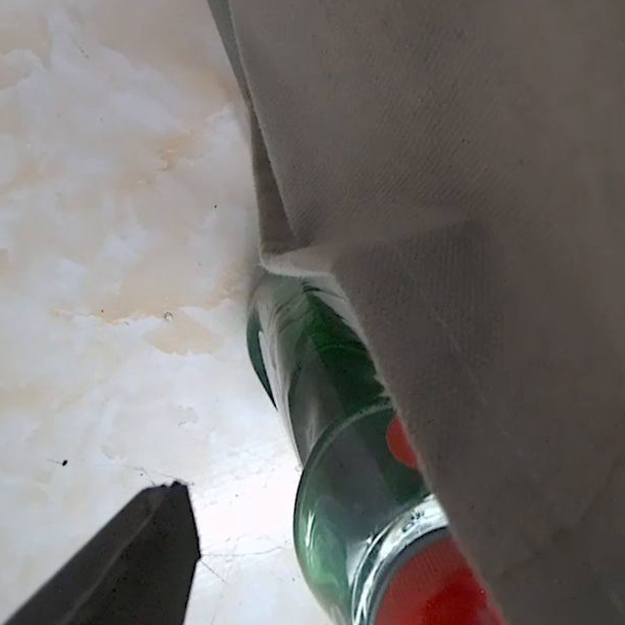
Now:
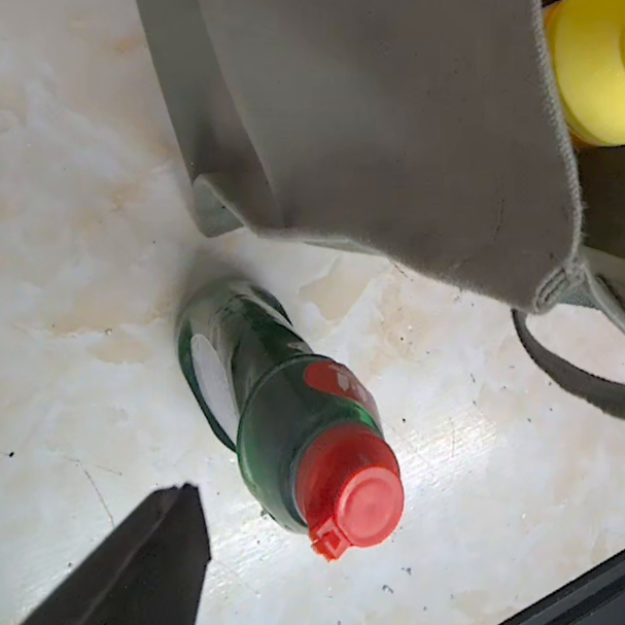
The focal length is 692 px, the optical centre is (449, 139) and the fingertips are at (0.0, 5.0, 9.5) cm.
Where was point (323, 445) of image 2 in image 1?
[418, 576]
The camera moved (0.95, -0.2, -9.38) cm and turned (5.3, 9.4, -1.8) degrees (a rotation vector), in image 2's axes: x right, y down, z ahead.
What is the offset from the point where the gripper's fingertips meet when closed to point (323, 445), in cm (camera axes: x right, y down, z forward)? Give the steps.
In image 1: (418, 576)
Lens distortion: small
Corrected for the turn = (418, 576) rotated by (-5.3, -9.4, 1.8) degrees = (280, 680)
Disparity in y = 680 − 445 = 235 px
Pixels from centre = 680 − 139 = 541 px
Depth = (focal length × move down − pixels from centre × move ahead) ÷ disparity = (692 × (-0.2) − 541 × (-9.38)) ÷ 235 = (-138.4 − (-5074.58)) ÷ 235 = 4936.18 ÷ 235 = 21.0 cm
Right of the camera ≈ -3.8 cm
Down from the camera ≈ 8.7 cm
From the fingertips = (right, down, depth) − fingertips = (-3.8, 8.7, 21.0) − (0.0, 5.0, 9.5) = (-3.8, 3.7, 11.5) cm
Would closing now pinch that exact spot? no
